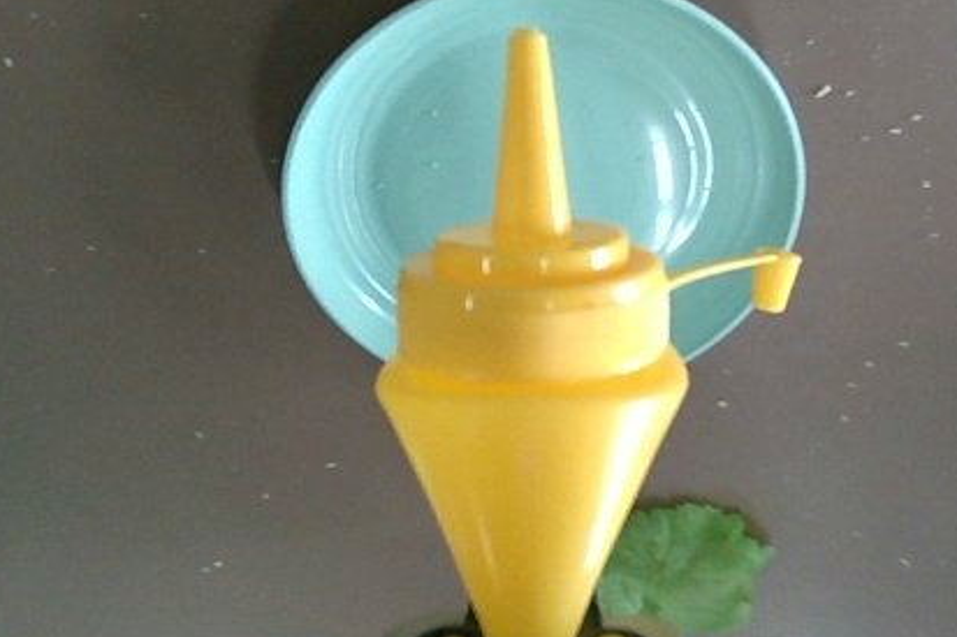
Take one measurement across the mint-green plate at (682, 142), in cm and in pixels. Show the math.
True span ≈ 18.3 cm
Edge pixels: (282, 210), (771, 73)
Span in the image = √((771 - 282)² + (210 - 73)²) = 508 px
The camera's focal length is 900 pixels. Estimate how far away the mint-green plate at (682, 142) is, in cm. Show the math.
Depth = focal length × true span / span in the image = 900 × 18.3 / 508 = 32.4 cm
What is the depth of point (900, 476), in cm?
51.8
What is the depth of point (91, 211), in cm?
35.0
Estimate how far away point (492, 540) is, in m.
0.111
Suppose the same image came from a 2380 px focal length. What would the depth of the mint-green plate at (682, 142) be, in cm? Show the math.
Depth = focal length × true span / span in the image = 2380 × 18.3 / 508 = 85.7 cm
